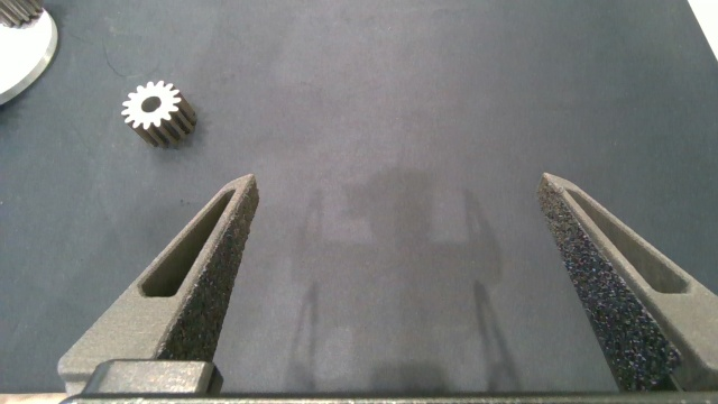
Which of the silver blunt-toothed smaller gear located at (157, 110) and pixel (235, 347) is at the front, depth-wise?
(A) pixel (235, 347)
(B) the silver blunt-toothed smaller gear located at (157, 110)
(A)
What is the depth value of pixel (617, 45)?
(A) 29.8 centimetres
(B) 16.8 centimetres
(A)
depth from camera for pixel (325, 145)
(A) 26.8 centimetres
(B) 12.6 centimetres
(A)
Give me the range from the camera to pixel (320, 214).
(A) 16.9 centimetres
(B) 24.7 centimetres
(B)
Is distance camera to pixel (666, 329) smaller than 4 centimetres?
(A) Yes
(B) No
(B)
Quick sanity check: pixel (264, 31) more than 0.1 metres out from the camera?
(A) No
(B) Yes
(B)
